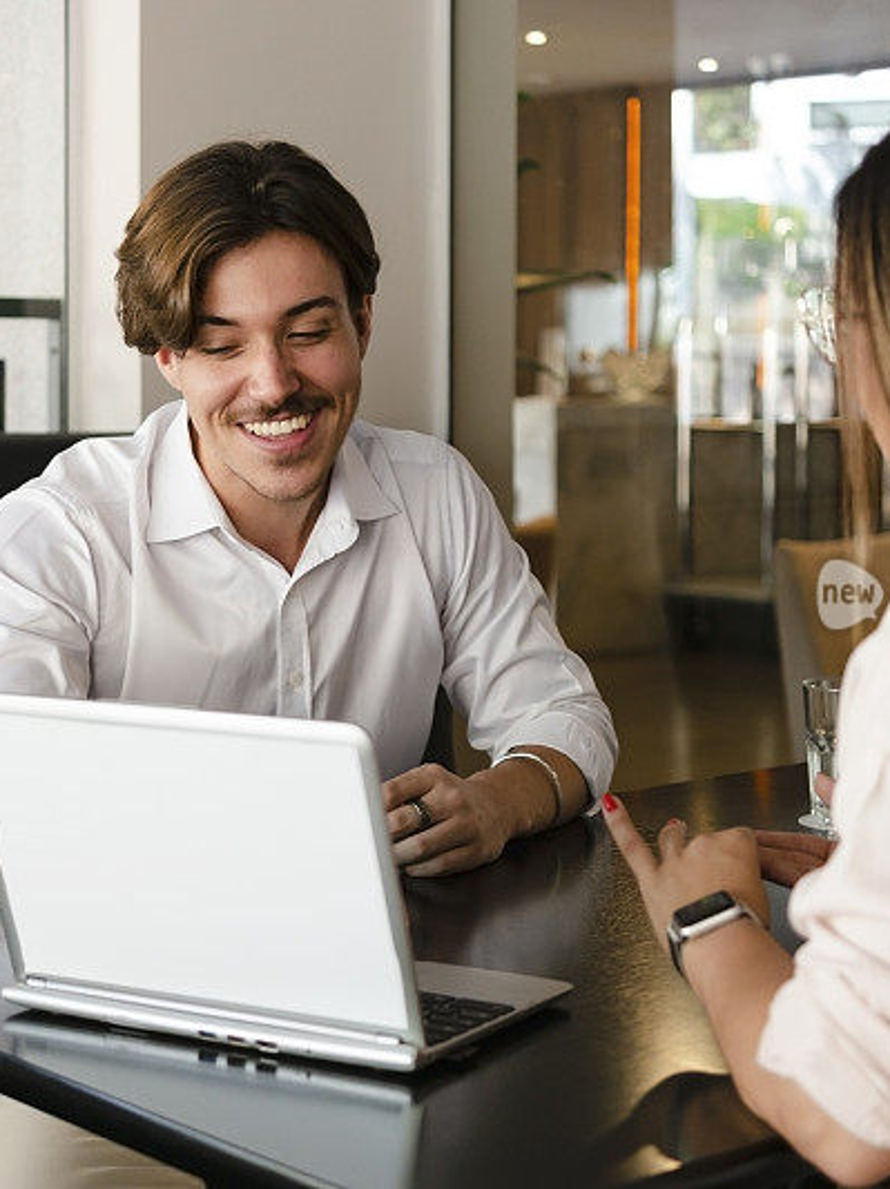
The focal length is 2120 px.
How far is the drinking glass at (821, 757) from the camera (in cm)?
193.2
